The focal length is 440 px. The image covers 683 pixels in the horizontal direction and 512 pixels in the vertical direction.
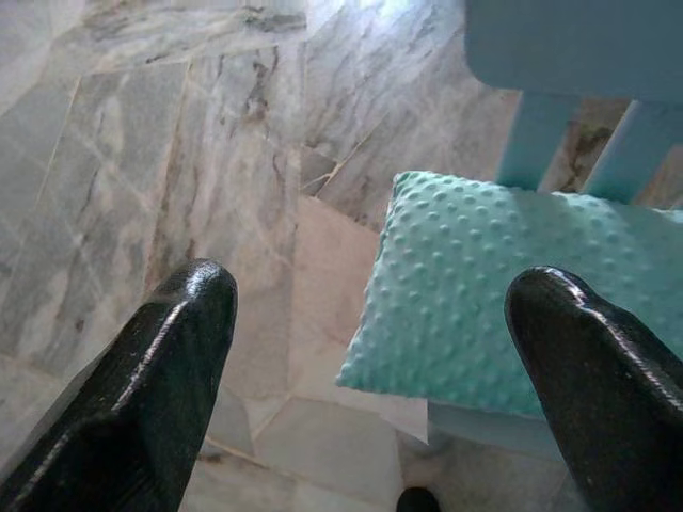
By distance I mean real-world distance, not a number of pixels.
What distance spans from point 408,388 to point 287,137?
752 millimetres

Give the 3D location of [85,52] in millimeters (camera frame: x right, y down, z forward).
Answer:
(-754, -605, 1241)

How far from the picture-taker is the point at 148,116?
1.097m

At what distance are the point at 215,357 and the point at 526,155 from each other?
0.428 metres

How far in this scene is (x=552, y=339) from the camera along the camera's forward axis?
0.280 feet

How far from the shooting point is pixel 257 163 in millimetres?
989

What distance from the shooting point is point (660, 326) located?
1.180ft

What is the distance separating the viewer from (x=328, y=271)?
0.860m

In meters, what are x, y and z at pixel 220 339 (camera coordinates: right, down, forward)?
(-0.027, 0.017, 0.092)

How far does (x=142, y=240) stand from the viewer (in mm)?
950

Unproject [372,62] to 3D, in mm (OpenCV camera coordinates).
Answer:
(70, -494, 1068)

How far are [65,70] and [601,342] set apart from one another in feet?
5.020

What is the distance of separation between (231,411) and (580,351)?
0.794 metres

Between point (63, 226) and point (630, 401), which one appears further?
point (63, 226)

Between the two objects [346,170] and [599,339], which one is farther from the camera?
[346,170]

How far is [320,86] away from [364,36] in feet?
0.641

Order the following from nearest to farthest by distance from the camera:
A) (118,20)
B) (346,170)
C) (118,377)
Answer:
(118,377) < (346,170) < (118,20)

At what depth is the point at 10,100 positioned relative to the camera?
1204mm

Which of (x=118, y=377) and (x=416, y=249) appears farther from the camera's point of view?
(x=416, y=249)

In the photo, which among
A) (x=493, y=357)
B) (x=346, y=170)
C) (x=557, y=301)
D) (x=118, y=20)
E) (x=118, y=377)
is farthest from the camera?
(x=118, y=20)

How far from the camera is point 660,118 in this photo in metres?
0.367

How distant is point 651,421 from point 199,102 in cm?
119.2

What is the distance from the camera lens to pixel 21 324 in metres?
0.919
